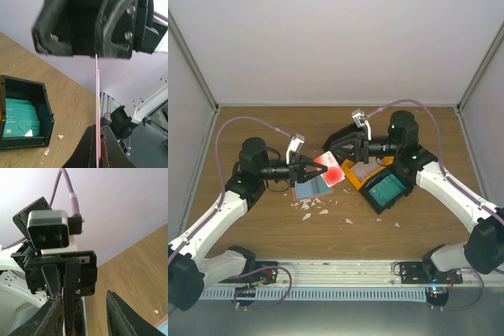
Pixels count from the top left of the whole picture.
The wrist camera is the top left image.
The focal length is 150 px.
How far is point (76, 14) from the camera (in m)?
0.142
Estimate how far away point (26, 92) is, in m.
0.446
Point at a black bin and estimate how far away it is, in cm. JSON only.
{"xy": [47, 122], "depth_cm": 38.4}
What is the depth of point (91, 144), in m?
0.069
